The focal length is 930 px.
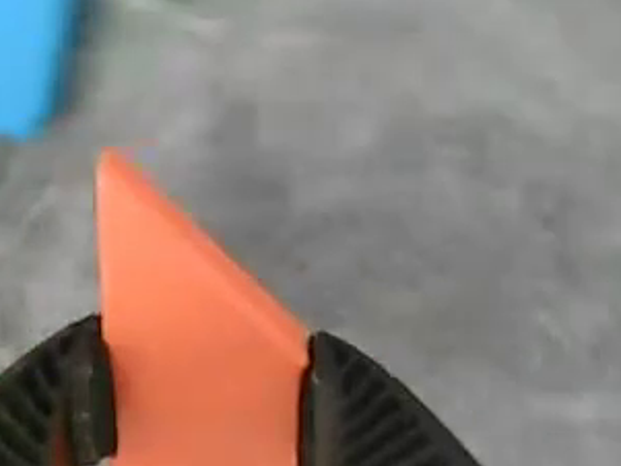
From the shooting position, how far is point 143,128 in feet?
0.428

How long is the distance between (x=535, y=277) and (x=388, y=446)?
2.13 inches

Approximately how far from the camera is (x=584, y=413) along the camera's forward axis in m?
0.160

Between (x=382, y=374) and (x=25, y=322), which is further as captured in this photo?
(x=25, y=322)

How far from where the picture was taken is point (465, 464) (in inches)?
3.99

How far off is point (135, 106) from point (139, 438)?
0.047 meters

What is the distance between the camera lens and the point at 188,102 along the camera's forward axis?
0.426 ft

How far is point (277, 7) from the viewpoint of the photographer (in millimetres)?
126

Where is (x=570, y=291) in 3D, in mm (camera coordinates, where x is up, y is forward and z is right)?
(-9, 151, 41)

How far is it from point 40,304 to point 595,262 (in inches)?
3.39

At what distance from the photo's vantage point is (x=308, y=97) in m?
0.132

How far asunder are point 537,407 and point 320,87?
0.066 meters

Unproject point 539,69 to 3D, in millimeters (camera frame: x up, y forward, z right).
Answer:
(24, 136, 33)

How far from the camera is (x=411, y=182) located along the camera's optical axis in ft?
0.458

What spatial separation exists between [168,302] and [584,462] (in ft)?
0.274

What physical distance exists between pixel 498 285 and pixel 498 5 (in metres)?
0.044

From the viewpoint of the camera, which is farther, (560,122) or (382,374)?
(560,122)

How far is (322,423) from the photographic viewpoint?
11.1 centimetres

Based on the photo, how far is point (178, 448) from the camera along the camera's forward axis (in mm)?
130

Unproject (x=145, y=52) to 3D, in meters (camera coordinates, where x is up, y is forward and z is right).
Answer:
(0.025, 0.126, -0.023)

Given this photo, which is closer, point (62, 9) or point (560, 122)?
point (62, 9)
